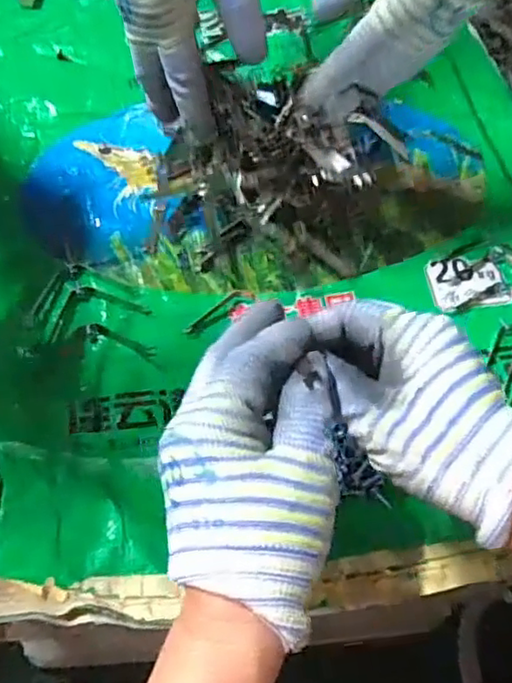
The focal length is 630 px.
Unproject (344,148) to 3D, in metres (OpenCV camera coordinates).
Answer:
(0.064, -0.142, 0.462)

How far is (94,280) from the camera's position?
44.6 cm

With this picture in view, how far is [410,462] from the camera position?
0.27m

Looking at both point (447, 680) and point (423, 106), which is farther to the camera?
point (447, 680)

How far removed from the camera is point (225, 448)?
0.24 metres

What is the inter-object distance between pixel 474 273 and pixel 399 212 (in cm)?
7.4

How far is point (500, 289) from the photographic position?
474 mm

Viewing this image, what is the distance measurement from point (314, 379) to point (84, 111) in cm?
37.1

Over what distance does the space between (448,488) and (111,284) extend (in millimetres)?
273

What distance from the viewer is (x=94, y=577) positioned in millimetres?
322

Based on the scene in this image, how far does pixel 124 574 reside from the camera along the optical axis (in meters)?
0.33

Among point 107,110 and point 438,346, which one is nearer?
point 438,346

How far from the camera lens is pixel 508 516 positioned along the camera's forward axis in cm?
26.6

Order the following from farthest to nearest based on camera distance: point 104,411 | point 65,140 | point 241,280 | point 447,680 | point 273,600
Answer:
point 447,680, point 65,140, point 241,280, point 104,411, point 273,600

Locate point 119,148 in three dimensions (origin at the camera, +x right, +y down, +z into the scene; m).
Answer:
(-0.113, -0.160, 0.513)

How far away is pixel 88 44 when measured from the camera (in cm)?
56.1

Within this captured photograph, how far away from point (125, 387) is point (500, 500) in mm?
236

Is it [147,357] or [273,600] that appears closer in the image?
[273,600]

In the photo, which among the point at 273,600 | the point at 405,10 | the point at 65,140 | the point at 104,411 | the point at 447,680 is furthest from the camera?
the point at 447,680

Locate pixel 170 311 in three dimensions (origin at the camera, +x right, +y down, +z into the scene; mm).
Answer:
(-60, -21, 443)

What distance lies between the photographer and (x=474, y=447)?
10.64 inches

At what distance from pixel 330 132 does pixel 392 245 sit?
0.10 metres

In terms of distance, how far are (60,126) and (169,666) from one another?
0.43 metres
